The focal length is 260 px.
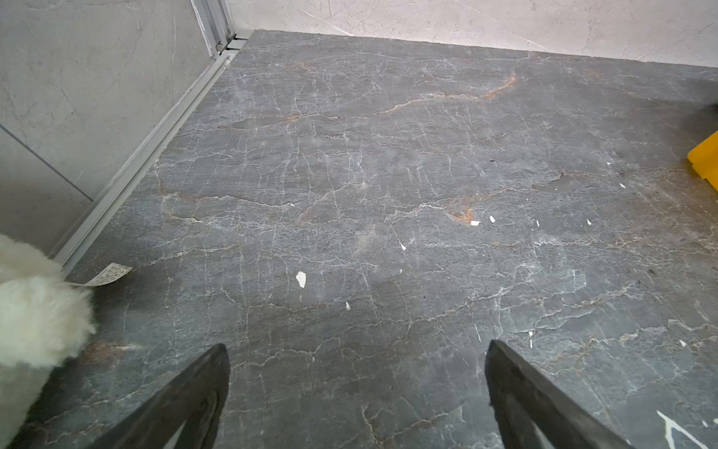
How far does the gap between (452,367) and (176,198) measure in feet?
0.743

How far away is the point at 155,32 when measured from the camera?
288 mm

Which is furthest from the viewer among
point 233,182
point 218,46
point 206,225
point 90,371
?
point 218,46

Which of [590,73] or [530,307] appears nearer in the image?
[530,307]

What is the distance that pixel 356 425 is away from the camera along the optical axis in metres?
0.131

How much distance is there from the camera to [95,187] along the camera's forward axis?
0.240 meters

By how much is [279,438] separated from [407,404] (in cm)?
6.5

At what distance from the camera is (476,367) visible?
14.5cm

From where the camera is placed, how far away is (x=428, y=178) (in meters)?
0.219

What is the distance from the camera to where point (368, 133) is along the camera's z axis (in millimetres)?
249

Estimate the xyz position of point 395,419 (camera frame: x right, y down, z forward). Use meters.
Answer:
(0.019, 0.092, 0.132)

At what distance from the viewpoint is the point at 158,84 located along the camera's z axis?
29.7cm

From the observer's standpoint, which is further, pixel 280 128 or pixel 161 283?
pixel 280 128

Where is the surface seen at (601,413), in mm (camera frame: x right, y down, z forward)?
(124, 90, 135)

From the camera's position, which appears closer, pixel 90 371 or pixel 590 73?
pixel 90 371

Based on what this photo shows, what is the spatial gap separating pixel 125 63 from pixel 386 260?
326 mm

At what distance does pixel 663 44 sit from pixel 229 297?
587mm

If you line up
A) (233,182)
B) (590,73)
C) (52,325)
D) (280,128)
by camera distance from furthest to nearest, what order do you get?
(590,73) > (280,128) > (233,182) > (52,325)

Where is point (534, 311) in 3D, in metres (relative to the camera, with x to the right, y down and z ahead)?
(0.109, 0.051, 0.161)

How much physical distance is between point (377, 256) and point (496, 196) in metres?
0.111

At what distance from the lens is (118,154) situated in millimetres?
260

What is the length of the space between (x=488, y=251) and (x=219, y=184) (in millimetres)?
214

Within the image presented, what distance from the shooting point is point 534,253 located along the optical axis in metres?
0.182
